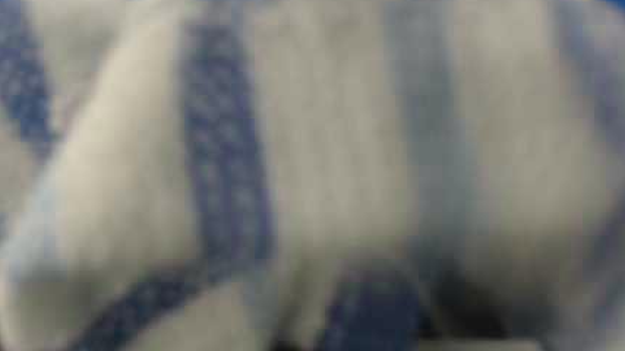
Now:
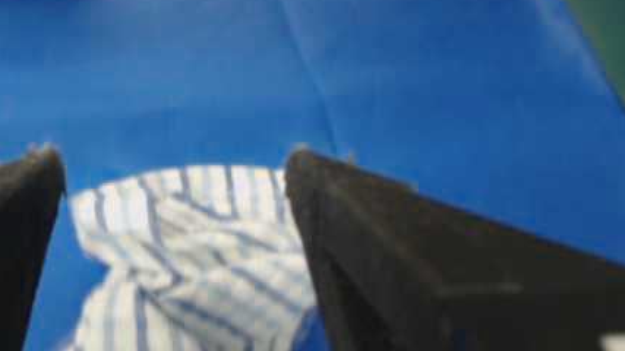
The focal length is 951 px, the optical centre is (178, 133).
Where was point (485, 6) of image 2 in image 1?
out of view
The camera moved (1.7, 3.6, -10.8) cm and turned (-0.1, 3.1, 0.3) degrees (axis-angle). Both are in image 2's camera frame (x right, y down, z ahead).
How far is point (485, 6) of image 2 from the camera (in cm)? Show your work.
In image 1: out of view, so can't triangulate
Estimated depth ≈ 57.9 cm
